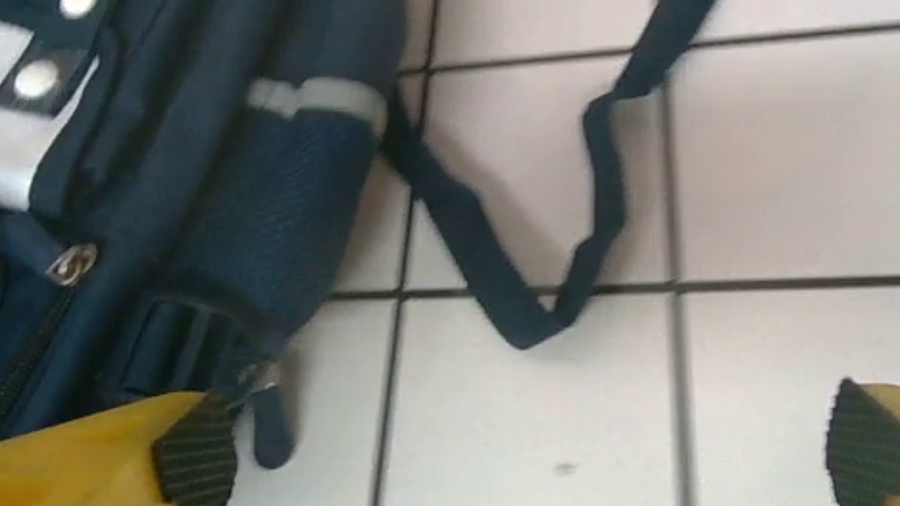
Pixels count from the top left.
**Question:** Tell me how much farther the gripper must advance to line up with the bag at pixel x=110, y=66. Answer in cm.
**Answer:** 15.1 centimetres

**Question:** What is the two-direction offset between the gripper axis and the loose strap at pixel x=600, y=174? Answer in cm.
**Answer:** right: 3.0 centimetres; down: 6.3 centimetres

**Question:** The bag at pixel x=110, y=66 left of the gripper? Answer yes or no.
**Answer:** yes

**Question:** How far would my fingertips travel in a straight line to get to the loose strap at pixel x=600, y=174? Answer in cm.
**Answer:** 19.6 centimetres

